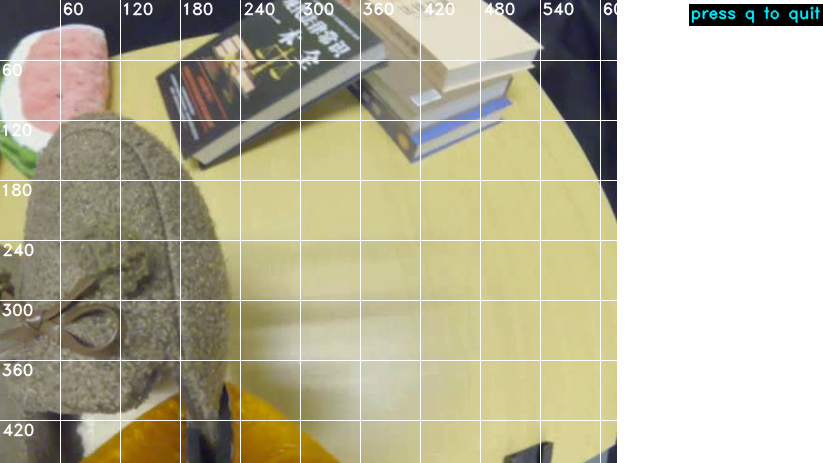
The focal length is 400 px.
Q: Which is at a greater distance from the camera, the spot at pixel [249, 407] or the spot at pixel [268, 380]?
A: The spot at pixel [268, 380].
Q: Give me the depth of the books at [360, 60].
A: 376 mm.
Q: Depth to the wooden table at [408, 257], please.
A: 402 mm.
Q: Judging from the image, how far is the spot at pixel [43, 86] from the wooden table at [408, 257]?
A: 479 mm.
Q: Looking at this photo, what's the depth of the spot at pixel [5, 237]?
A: 414 mm.
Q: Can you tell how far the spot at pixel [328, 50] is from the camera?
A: 383 mm.
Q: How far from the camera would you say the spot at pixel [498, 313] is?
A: 367 mm.
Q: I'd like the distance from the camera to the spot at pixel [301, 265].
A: 402 mm.
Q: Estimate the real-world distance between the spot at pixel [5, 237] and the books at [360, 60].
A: 509 mm.
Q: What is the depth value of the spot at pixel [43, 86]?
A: 368 mm.
